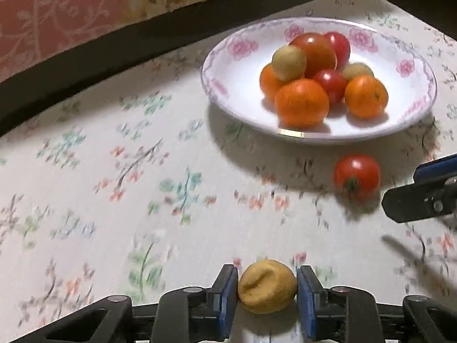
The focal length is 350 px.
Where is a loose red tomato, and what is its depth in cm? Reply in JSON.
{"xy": [356, 177], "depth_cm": 19.7}
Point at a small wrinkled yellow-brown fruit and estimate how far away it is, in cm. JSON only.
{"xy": [266, 292], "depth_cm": 14.0}
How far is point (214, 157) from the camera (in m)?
0.24
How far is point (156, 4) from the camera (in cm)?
28.0
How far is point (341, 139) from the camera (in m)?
0.20
